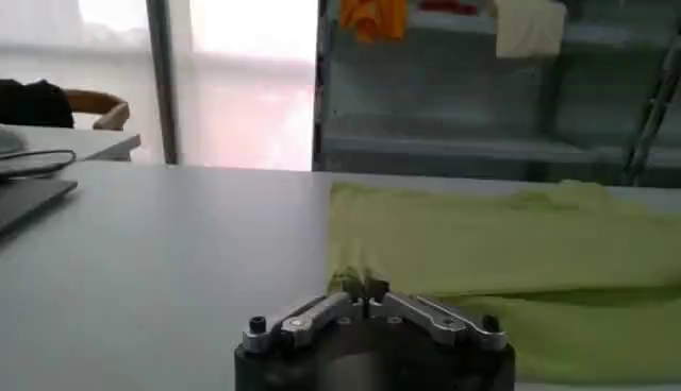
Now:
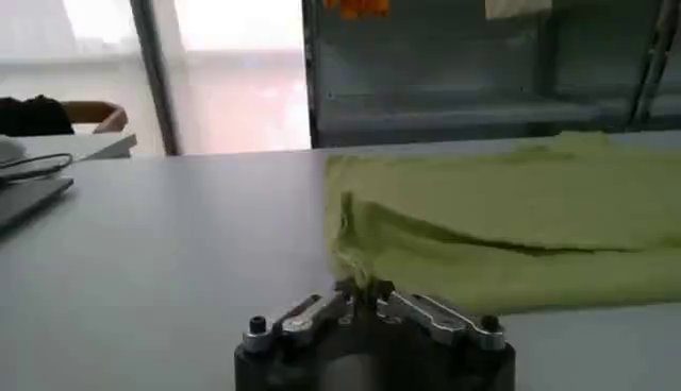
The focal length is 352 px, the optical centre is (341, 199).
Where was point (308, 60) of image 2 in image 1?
[319, 75]
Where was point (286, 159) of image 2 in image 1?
[292, 181]
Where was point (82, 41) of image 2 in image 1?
[90, 29]
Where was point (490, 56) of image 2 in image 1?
[494, 91]
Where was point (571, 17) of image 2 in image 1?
[576, 62]
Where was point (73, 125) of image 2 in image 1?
[74, 114]
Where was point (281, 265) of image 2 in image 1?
[286, 300]
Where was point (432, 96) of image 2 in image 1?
[435, 123]
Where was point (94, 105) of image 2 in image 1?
[96, 97]
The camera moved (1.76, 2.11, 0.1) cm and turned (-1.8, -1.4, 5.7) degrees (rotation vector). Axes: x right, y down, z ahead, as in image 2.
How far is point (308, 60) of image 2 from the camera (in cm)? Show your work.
In image 1: (319, 75)
Lens distortion: small
Without the rotation = (319, 75) rotated by (1.8, 1.4, -5.7) degrees = (315, 65)
Shift in x = 315 - 308 = 7 px, too small to triangulate
Depth ≈ 133.2 cm
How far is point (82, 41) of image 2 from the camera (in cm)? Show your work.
In image 1: (90, 29)
Lens distortion: small
Without the rotation = (90, 29) rotated by (1.8, 1.4, -5.7) degrees = (83, 44)
Shift in y = 44 - 41 = 3 px, too small to triangulate
Depth ≈ 149.8 cm
